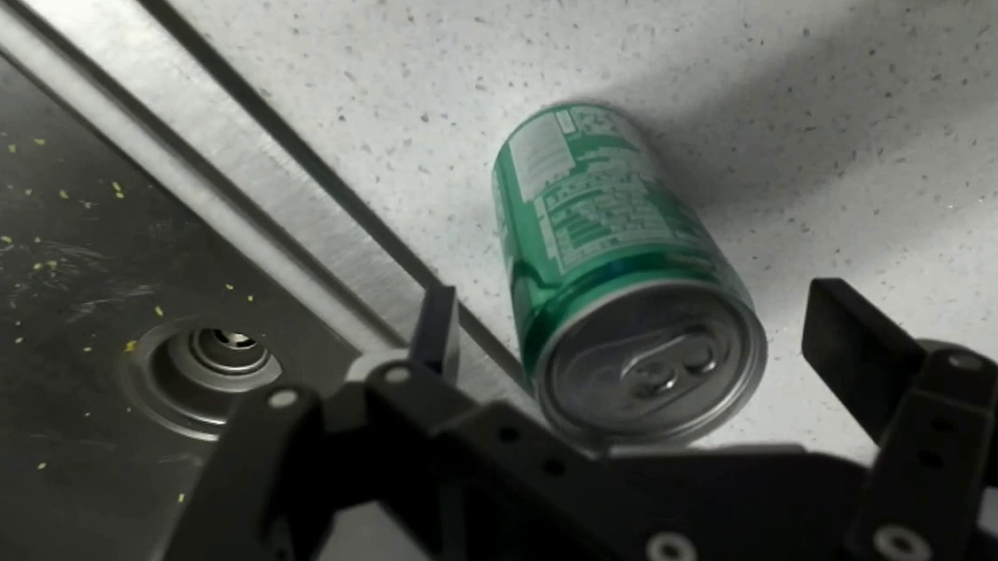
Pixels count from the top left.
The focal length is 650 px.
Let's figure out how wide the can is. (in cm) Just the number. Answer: 5.4
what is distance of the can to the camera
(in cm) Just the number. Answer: 14.7
